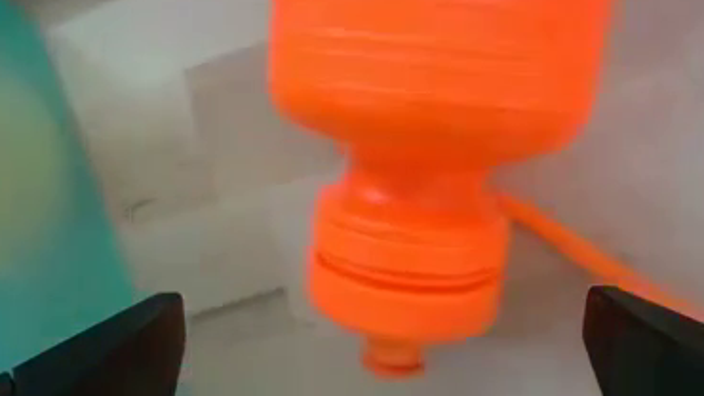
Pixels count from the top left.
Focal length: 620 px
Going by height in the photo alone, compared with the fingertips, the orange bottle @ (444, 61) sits higher.
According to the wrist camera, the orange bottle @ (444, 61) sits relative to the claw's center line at 4.3 centimeters up.
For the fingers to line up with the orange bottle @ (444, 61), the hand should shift 0.9 centimeters right.
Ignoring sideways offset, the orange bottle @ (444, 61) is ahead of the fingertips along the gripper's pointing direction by 2.2 centimeters.
